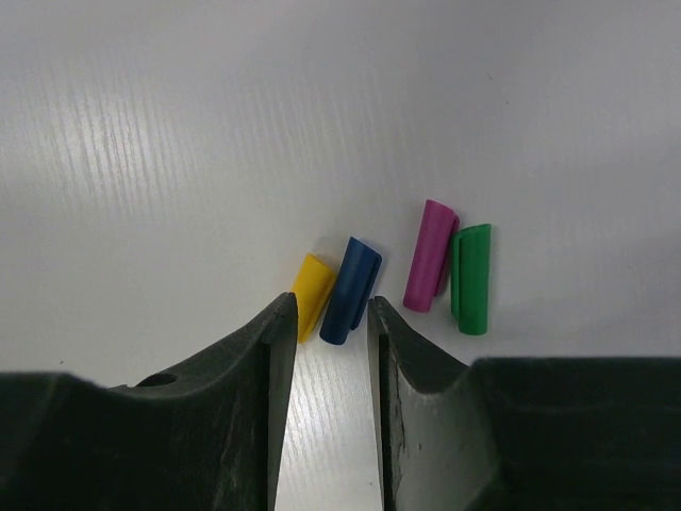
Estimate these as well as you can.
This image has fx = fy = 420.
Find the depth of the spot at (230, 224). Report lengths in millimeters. 168 mm
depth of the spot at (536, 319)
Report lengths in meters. 0.165 m
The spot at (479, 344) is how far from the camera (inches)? 6.6 in
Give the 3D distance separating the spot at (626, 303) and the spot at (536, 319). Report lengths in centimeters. 3.5 cm
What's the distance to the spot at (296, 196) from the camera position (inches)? 6.5 in
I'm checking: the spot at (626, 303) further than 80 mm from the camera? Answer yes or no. yes
